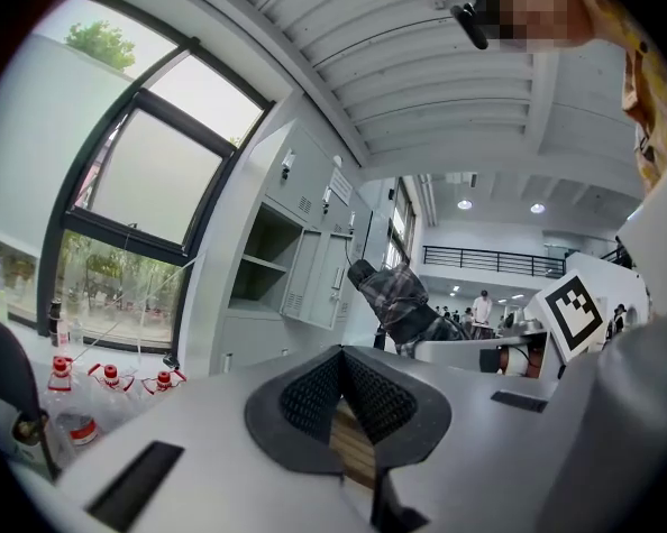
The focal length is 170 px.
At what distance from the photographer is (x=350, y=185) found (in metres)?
1.11

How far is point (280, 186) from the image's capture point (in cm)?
68.1

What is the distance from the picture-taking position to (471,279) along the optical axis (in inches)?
199.00

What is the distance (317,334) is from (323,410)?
971 millimetres

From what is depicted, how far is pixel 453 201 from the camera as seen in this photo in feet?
17.03

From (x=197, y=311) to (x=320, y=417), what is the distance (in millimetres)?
910

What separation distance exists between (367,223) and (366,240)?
0.14 meters

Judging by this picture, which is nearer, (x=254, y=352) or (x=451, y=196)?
(x=254, y=352)

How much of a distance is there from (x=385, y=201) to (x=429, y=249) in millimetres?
3980

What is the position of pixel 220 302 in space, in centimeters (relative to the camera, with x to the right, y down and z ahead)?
(-39.8, 12.6, 53.2)

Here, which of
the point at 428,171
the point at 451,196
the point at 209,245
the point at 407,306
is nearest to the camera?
the point at 407,306

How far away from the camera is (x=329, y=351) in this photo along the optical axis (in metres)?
0.10

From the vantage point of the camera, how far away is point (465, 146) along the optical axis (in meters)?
1.38

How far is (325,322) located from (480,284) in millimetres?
6699

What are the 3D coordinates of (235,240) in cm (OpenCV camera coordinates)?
(-37.3, -9.8, 59.3)

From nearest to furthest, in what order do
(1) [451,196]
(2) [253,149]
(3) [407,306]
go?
(3) [407,306] → (2) [253,149] → (1) [451,196]

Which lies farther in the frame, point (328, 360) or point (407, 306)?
point (407, 306)

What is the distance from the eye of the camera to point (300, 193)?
0.78 m

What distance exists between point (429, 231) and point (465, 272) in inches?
80.30

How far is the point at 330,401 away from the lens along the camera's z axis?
0.282ft

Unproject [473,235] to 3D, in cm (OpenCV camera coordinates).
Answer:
(520.7, -118.5, 519.0)

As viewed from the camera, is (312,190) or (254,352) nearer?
(254,352)

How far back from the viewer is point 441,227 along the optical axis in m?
5.83
